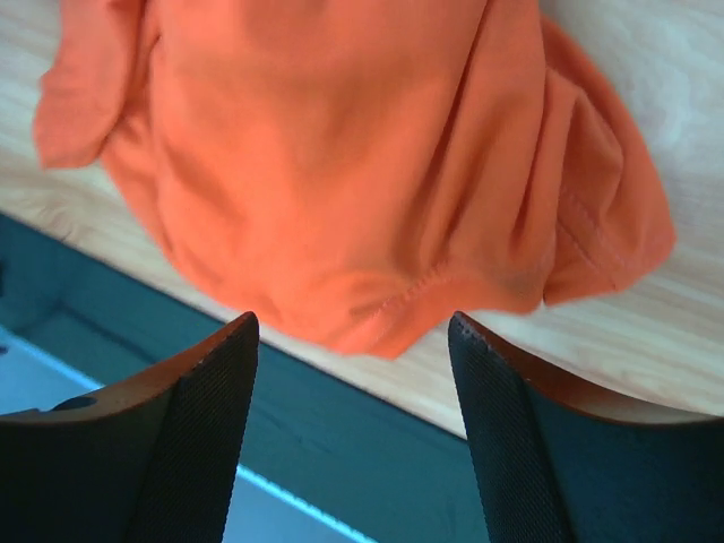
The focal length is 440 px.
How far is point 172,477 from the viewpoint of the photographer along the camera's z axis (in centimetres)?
8.3

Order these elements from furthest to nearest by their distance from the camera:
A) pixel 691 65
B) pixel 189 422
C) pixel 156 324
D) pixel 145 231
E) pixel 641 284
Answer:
pixel 156 324 → pixel 145 231 → pixel 641 284 → pixel 691 65 → pixel 189 422

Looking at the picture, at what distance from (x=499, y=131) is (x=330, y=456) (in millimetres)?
216

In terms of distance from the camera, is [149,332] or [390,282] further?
[149,332]

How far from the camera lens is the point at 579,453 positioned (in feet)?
0.21

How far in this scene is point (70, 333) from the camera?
334mm

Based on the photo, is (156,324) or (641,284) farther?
(156,324)

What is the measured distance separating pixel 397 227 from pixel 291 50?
0.234ft

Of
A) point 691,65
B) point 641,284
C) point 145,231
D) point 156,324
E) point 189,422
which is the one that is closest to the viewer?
point 189,422

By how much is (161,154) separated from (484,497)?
19.0 centimetres

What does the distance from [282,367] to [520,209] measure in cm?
16.4

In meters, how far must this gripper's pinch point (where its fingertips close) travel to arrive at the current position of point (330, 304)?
0.05

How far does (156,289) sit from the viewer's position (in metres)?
0.28

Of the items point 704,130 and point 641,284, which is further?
point 641,284

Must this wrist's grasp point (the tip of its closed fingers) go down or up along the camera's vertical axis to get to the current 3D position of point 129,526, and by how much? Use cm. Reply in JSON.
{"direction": "down", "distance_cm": 2.2}

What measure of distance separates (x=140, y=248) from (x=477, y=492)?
0.795 ft

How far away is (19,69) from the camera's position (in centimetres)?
24.7

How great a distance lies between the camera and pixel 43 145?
0.766 ft

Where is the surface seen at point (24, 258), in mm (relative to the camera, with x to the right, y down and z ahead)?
(-247, -8, 321)

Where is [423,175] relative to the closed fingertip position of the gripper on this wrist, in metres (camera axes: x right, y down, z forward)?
(0.025, -0.054, 0.008)

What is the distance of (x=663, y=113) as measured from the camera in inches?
5.55

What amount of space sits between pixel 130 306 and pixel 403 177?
223 mm

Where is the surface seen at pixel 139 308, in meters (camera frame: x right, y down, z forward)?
(-0.144, 0.026, 0.289)

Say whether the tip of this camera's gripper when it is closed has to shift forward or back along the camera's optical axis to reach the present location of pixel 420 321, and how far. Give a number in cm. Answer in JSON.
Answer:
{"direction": "forward", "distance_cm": 5.0}

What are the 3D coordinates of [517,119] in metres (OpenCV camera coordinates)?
(0.052, -0.049, 0.142)

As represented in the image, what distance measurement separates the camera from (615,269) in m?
0.16

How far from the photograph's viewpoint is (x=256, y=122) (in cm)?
16.5
